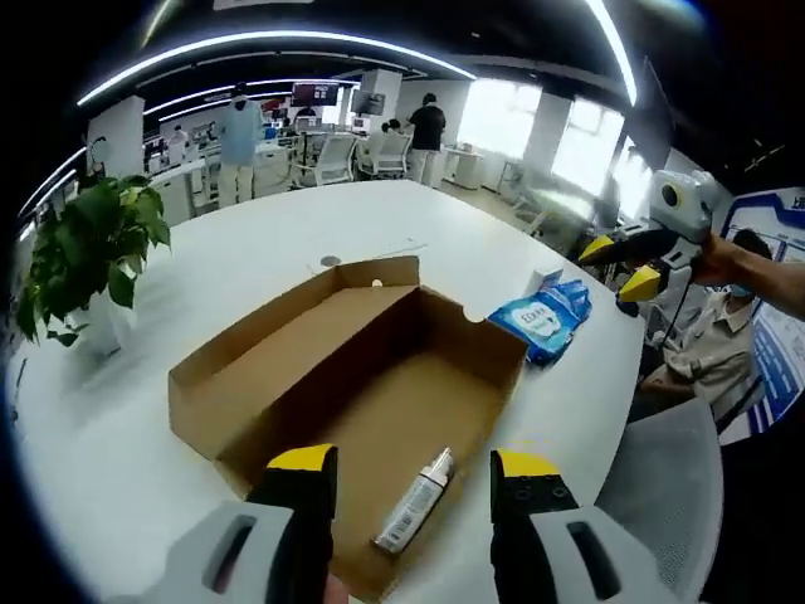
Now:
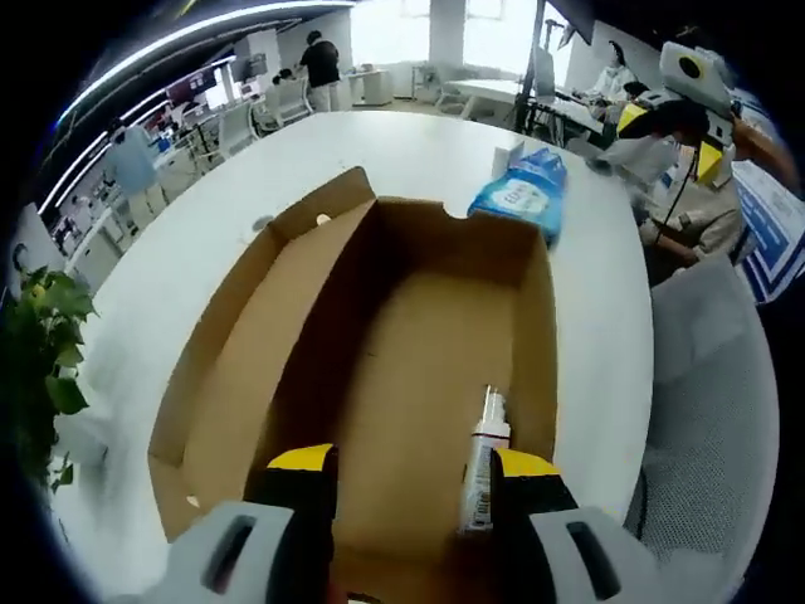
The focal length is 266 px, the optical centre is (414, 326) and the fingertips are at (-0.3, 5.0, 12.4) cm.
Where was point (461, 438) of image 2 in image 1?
[410, 477]
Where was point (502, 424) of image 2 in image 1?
[443, 476]
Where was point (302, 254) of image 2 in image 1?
[349, 303]
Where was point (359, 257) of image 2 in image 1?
[390, 324]
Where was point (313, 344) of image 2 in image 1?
[324, 376]
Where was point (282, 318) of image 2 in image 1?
[312, 345]
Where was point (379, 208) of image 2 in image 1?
[418, 293]
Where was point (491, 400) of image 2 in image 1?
[444, 458]
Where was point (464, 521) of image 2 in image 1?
[383, 533]
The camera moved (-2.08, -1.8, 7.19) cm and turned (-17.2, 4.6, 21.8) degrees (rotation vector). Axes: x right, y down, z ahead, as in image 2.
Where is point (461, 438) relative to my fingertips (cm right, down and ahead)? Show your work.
In image 1: (410, 477)
Lens distortion: too large to triangulate
Depth ≈ 19.6 cm
Right of the camera ≈ 3.7 cm
Down from the camera ≈ 8.8 cm
From the fingertips = (right, down, depth) - fingertips = (3.7, 8.8, 19.6) - (-0.3, 5.0, 12.4) = (4.0, 3.8, 7.2) cm
Is that point where the fingertips would close? no
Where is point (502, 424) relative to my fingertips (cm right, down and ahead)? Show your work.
In image 1: (443, 476)
Lens distortion: too large to triangulate
Depth ≈ 17.6 cm
Right of the camera ≈ 6.4 cm
Down from the camera ≈ 7.1 cm
From the fingertips = (right, down, depth) - fingertips = (6.4, 7.1, 17.6) - (-0.3, 5.0, 12.4) = (6.7, 2.1, 5.2) cm
Is that point where the fingertips would close? no
